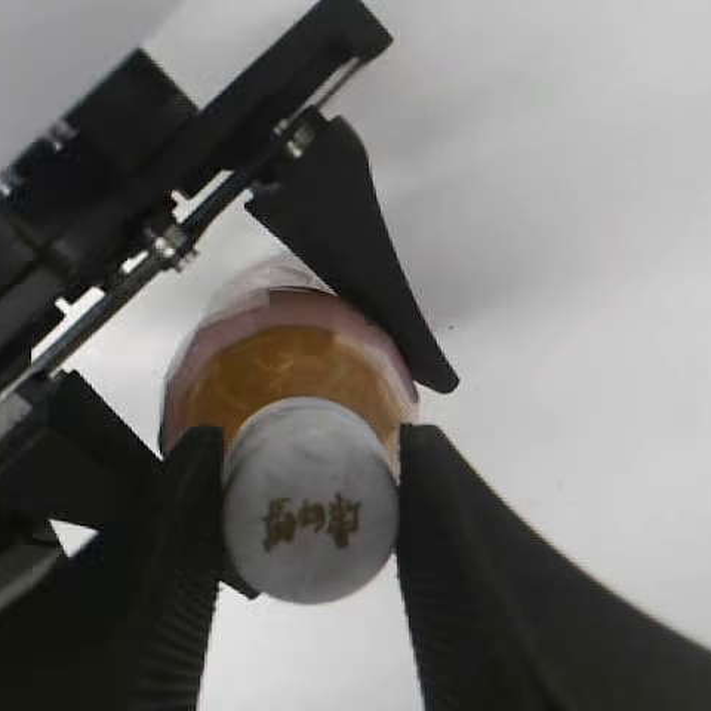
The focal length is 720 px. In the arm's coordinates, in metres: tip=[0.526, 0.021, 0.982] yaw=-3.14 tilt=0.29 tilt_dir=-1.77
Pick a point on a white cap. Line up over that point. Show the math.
White cap: pixel (310, 517)
Spot straight below the gripper: (313, 480)
Gap right in the image ≈ -0.001 m
Gap up in the image ≈ -0.003 m
Image right, in the arm's axes = (cos(yaw), sin(yaw)) = (cos(-3.14), sin(-3.14)) = (-1.000, -0.002)
Image up, in the arm's axes = (-sin(yaw), cos(yaw)) = (0.002, -1.000)
Move = gap right × image right + gap up × image up = -0.001 × (-1.000, -0.002) + (-0.003) × (0.002, -1.000) = (0.001, 0.003) m
Target = tip + move = (0.526, 0.021) + (0.001, 0.003) = (0.527, 0.024) m
Length of the move = √(0.001² + 0.003²) = 0.003 m
Lined up before the move (within 0.02 m)? 0.003 < 0.02, so yes
